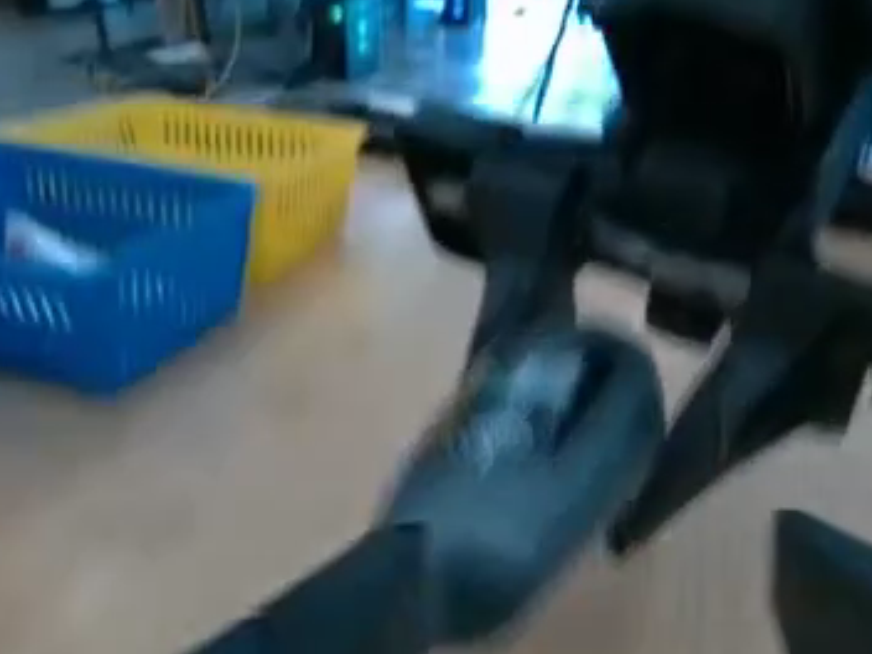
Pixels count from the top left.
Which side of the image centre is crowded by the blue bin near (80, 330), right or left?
Left.

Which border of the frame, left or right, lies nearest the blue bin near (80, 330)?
Left.

